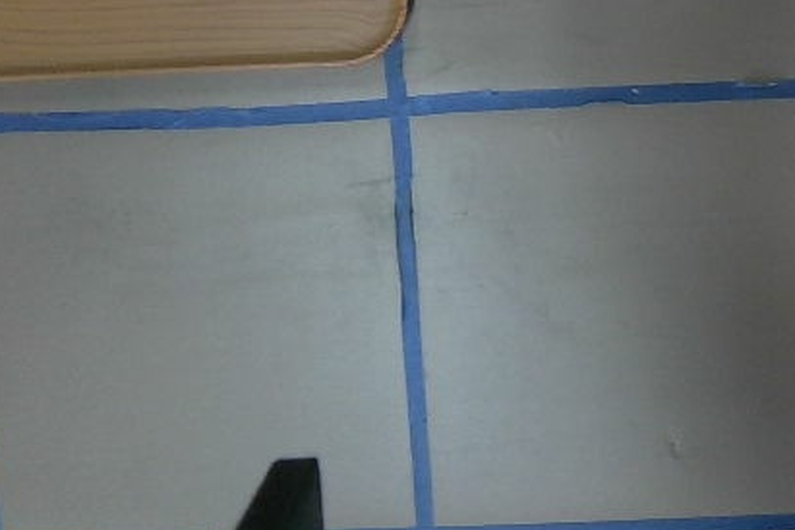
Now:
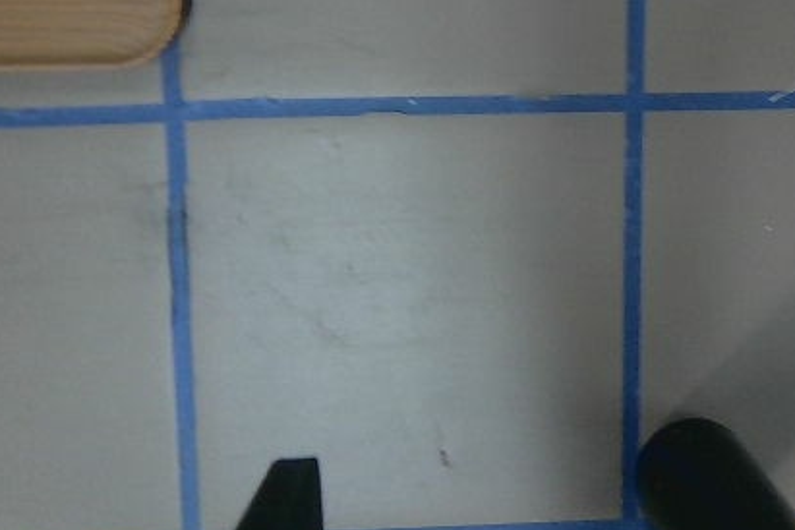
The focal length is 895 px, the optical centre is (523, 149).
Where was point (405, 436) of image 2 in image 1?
[631, 428]
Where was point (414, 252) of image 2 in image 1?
[639, 243]
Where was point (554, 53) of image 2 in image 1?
[782, 34]
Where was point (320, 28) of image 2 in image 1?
[542, 17]
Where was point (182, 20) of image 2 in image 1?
[407, 15]
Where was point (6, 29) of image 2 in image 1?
[233, 31]
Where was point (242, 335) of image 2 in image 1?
[468, 329]
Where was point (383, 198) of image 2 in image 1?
[608, 189]
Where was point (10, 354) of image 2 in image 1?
[242, 352]
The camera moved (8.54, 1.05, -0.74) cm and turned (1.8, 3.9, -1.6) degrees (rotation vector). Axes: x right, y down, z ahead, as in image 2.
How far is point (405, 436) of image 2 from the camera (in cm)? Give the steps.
Same point in image 1: (631, 428)
Lens distortion: small
Without the rotation = (631, 428) rotated by (-1.8, -3.9, 1.6) degrees = (562, 460)
Disparity in x = 562 - 405 = 157 px
Pixels from centre = 562 - 523 = 39 px
Depth = (focal length * move right - pixels from centre * move ahead) / disparity = (895 * 8.54 - 39 * (-0.74)) / 157 = (7643.3 - (-28.86)) / 157 = 7672.16 / 157 = 48.9 cm
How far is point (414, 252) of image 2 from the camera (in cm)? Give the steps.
Same point in image 1: (639, 243)
Lens distortion: small
Without the rotation = (639, 243) rotated by (-1.8, -3.9, 1.6) degrees = (575, 273)
Disparity in x = 575 - 414 = 161 px
Pixels from centre = 575 - 523 = 52 px
Depth = (focal length * move right - pixels from centre * move ahead) / disparity = (895 * 8.54 - 52 * (-0.74)) / 161 = (7643.3 - (-38.48)) / 161 = 7681.78 / 161 = 47.7 cm
